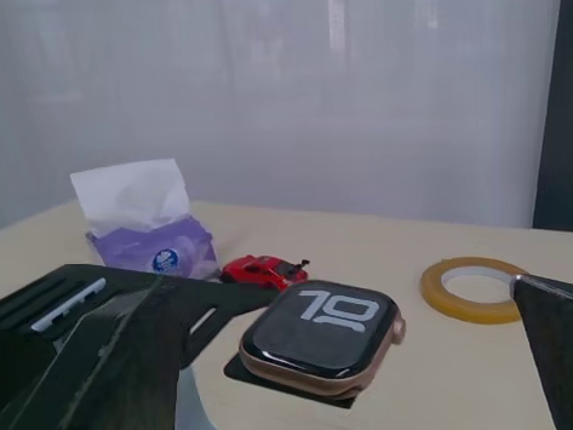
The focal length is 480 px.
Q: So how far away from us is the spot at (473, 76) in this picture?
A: approximately 72.9 centimeters
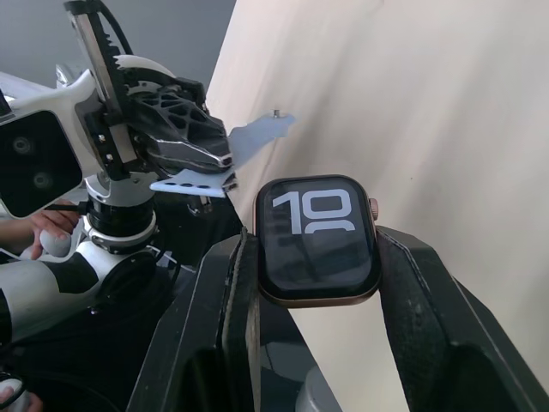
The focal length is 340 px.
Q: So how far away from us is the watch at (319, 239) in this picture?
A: approximately 9.3 centimeters
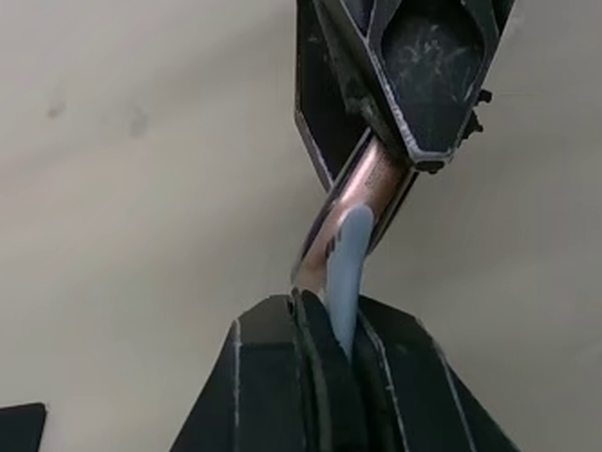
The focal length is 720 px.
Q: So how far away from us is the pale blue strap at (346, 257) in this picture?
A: approximately 8.7 centimeters
